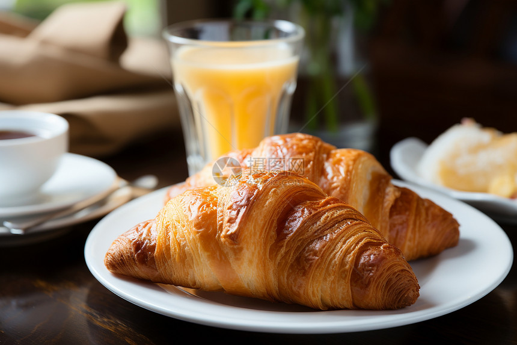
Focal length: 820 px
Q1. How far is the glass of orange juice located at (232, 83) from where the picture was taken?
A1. 549 mm

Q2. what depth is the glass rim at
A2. 589 mm

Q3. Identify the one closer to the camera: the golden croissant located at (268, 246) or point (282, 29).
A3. The golden croissant located at (268, 246)

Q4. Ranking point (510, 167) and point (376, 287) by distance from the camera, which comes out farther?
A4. Point (510, 167)

